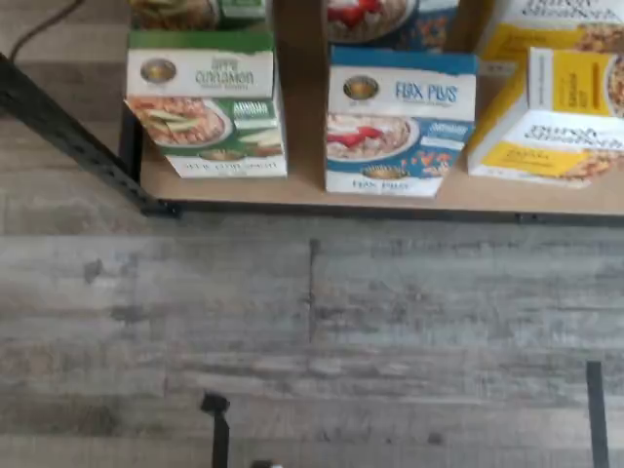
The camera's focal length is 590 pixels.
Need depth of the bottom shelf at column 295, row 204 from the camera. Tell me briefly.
About 69.1 cm.
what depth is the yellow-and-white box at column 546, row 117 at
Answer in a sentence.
It's about 50.0 cm away.
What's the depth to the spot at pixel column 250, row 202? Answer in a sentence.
I'd estimate 68.9 cm.
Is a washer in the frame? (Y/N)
N
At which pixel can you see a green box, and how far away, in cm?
column 206, row 102, 49.4 cm
